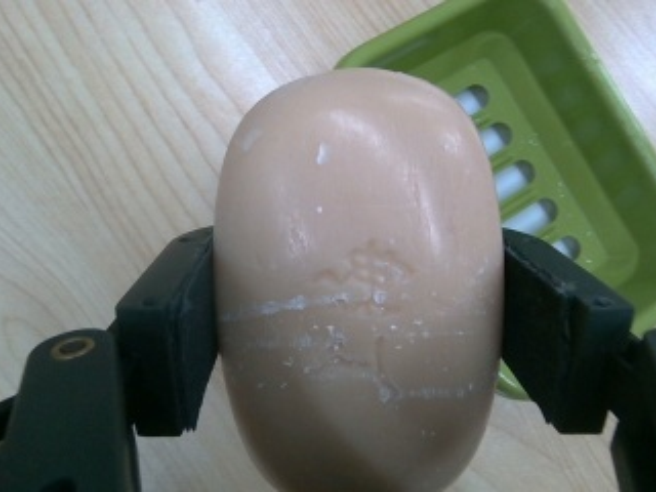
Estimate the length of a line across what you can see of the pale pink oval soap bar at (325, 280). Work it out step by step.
True size ≈ 5.4 cm
Endpoints: (216, 280), (501, 280)
Size in the image = 501 - 216 = 285 px
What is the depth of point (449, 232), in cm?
7.8
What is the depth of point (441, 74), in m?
0.172
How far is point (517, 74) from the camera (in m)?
0.172
